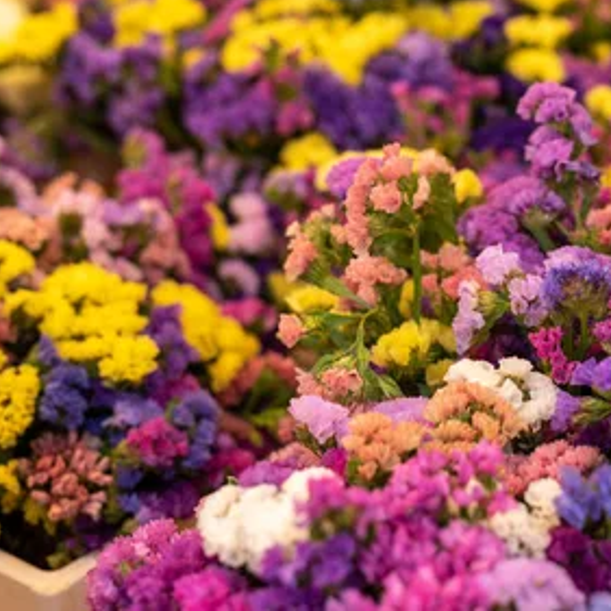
### distance camera the white flower located at (255, 518)
In cm, please.
85.1

